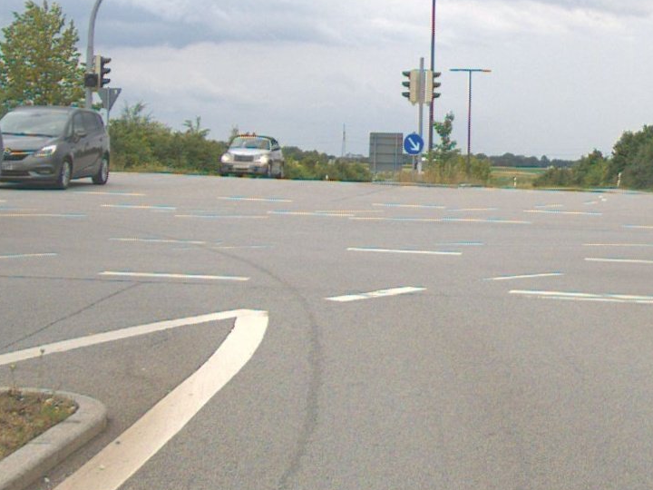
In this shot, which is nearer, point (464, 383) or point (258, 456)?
point (258, 456)

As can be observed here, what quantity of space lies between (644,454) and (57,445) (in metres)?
2.73

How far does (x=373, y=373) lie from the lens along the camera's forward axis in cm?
933

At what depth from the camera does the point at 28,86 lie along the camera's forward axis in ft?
165

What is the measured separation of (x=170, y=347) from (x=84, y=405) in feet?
7.79

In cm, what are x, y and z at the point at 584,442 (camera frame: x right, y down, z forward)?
(132, 97, 749)

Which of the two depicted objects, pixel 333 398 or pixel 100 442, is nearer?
pixel 100 442

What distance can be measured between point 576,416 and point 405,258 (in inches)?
363

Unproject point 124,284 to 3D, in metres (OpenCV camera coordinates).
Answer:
(-1.82, 0.34, 13.86)

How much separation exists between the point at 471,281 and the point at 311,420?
7.03m

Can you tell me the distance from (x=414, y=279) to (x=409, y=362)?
16.4ft

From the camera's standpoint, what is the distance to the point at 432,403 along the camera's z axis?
8.42 meters

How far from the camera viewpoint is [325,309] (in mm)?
12344

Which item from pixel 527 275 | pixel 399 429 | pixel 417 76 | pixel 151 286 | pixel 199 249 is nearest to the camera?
pixel 399 429

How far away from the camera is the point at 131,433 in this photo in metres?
7.56

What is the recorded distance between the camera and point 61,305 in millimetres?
12427

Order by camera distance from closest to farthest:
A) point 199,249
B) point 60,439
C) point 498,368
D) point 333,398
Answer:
point 60,439 < point 333,398 < point 498,368 < point 199,249

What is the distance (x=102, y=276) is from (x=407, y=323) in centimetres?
401

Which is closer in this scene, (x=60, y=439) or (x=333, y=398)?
(x=60, y=439)

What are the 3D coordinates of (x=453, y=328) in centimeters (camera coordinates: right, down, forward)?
(98, 62, 1140)

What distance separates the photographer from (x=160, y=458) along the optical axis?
23.1 feet

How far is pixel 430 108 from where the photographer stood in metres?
48.6

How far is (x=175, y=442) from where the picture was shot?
7.41 m
